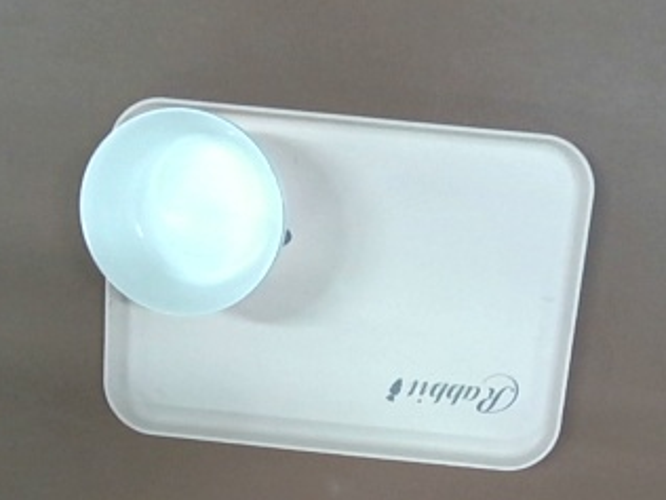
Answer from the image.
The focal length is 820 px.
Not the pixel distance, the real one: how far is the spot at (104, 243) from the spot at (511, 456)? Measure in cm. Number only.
29.4
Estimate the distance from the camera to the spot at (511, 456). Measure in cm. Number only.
53.6
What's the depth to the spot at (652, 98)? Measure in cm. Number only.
50.6
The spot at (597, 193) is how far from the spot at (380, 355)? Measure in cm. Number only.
17.5
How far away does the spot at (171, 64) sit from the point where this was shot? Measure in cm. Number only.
53.5
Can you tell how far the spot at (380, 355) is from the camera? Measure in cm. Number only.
53.9
